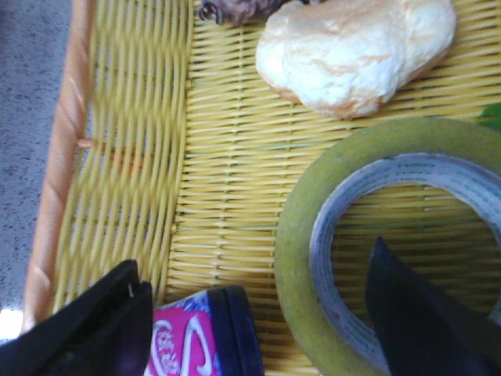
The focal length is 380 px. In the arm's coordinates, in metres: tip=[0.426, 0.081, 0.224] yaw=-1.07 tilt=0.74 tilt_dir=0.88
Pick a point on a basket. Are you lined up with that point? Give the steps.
Basket: pixel (178, 156)
Where the gripper would land if it went straight down: (292, 289)
Offset right in the image ≈ -0.078 m
Offset up in the image ≈ 0.084 m
Image right, in the arm's axes = (cos(yaw), sin(yaw)) = (cos(-1.07), sin(-1.07)) = (0.480, -0.877)
Image up, in the arm's axes = (-sin(yaw), cos(yaw)) = (0.877, 0.480)
Move = offset right × image right + offset up × image up = -0.078 × (0.480, -0.877) + 0.084 × (0.877, 0.480) = (0.036, 0.109) m
Target = tip + move = (0.426, 0.081) + (0.036, 0.109) = (0.462, 0.190) m
Distance to move = √(0.036² + 0.109²) = 0.115 m
Lined up (within 0.02 m)? 0.115 ≥ 0.02, so no
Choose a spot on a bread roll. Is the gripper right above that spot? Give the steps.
Bread roll: pixel (338, 56)
Where the gripper would land if it went straight down: (292, 289)
Offset right in the image ≈ 0.028 m
Offset up in the image ≈ 0.100 m
Image right, in the arm's axes = (cos(yaw), sin(yaw)) = (cos(-1.07), sin(-1.07)) = (0.480, -0.877)
Image up, in the arm's axes = (-sin(yaw), cos(yaw)) = (0.877, 0.480)
Move = offset right × image right + offset up × image up = 0.028 × (0.480, -0.877) + 0.100 × (0.877, 0.480) = (0.101, 0.023) m
Target = tip + move = (0.426, 0.081) + (0.101, 0.023) = (0.527, 0.104) m
Distance to move = √(0.101² + 0.023²) = 0.104 m
Lined up (within 0.02 m)? 0.104 ≥ 0.02, so no
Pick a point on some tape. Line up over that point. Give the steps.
Tape: pixel (452, 156)
Where the gripper would land if it went straight down: (292, 289)
Offset right in the image ≈ 0.066 m
Offset up in the image ≈ 0.047 m
Image right, in the arm's axes = (cos(yaw), sin(yaw)) = (cos(-1.07), sin(-1.07)) = (0.480, -0.877)
Image up, in the arm's axes = (-sin(yaw), cos(yaw)) = (0.877, 0.480)
Move = offset right × image right + offset up × image up = 0.066 × (0.480, -0.877) + 0.047 × (0.877, 0.480) = (0.073, -0.035) m
Target = tip + move = (0.426, 0.081) + (0.073, -0.035) = (0.499, 0.046) m
Distance to move = √(0.073² + (-0.035)²) = 0.081 m
Lined up before the move (within 0.02 m)? 0.081 ≥ 0.02, so no
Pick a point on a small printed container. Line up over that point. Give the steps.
Small printed container: pixel (204, 332)
Where the gripper would land if it went straight down: (292, 289)
Offset right in the image ≈ -0.038 m
Offset up in the image ≈ -0.016 m
Image right, in the arm's axes = (cos(yaw), sin(yaw)) = (cos(-1.07), sin(-1.07)) = (0.480, -0.877)
Image up, in the arm's axes = (-sin(yaw), cos(yaw)) = (0.877, 0.480)
Move = offset right × image right + offset up × image up = -0.038 × (0.480, -0.877) + (-0.016) × (0.877, 0.480) = (-0.032, 0.026) m
Target = tip + move = (0.426, 0.081) + (-0.032, 0.026) = (0.394, 0.107) m
Distance to move = √((-0.032)² + 0.026²) = 0.041 m
Lined up before the move (within 0.02 m)? 0.041 ≥ 0.02, so no
